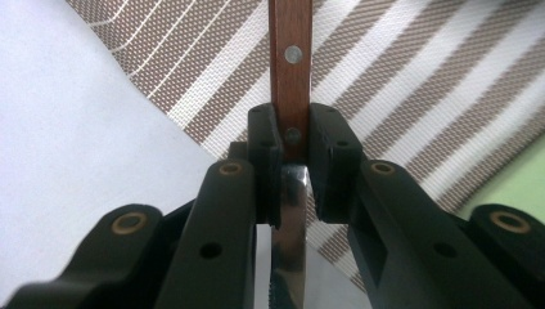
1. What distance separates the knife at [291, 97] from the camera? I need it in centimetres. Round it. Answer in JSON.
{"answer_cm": 10}
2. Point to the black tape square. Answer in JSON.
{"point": null}
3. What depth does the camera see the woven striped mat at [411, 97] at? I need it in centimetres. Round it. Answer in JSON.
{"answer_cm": 13}
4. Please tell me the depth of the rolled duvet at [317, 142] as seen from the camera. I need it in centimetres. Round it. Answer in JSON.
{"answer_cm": null}
